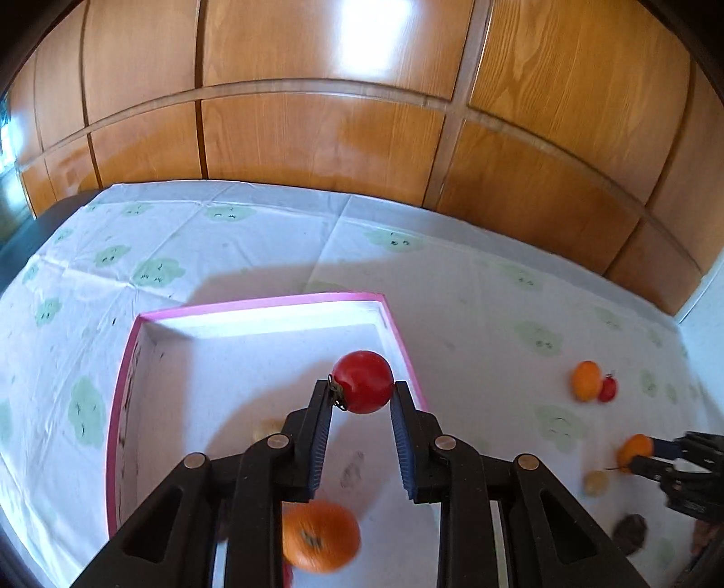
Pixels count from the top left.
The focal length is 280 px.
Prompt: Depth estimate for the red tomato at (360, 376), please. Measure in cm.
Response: 11.1 cm

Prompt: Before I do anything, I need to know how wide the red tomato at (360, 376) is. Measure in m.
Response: 0.024 m

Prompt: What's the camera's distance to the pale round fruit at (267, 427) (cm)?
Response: 13.2 cm

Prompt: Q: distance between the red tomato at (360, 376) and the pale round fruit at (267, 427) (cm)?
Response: 6.3 cm

